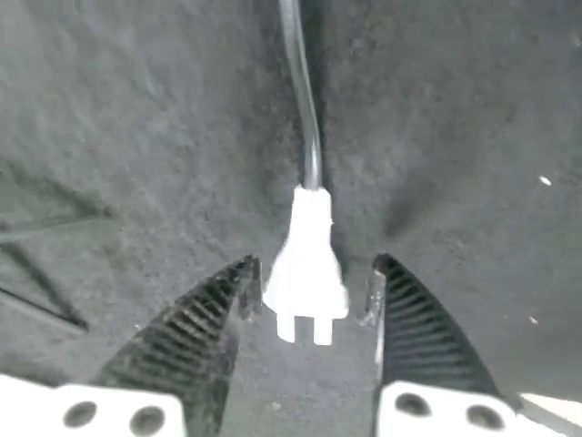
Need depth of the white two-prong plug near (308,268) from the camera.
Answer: approximately 5 in
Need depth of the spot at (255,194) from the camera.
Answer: approximately 5 in
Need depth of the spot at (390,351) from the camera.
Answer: approximately 3 in
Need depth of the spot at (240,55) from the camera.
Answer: approximately 4 in
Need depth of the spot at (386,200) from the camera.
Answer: approximately 5 in
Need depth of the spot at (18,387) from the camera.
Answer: approximately 7 in
